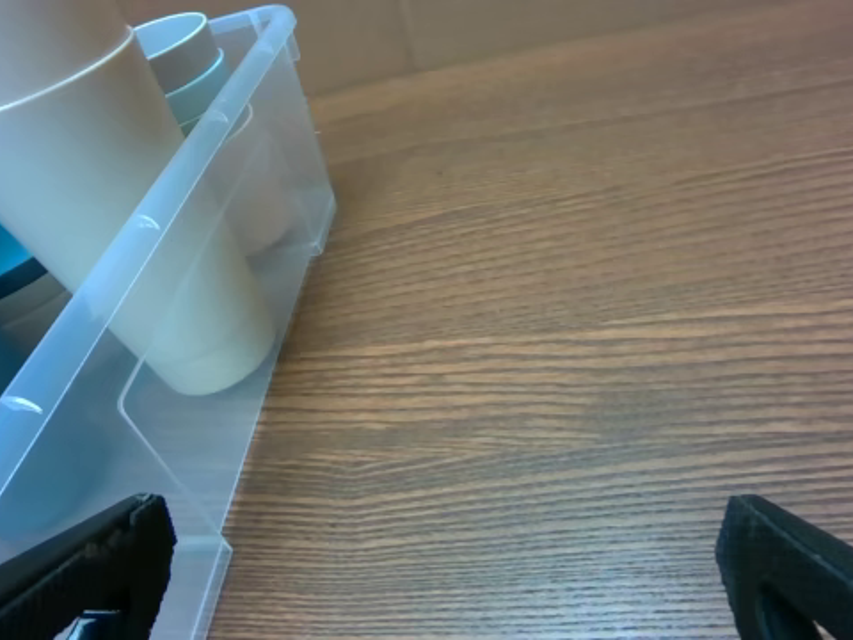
For this image, determine the depth of the container at [89, 411]. Answer in cm.
17.9
Relative to the gripper, is the container at [89, 411] on the left? (yes/no)
yes
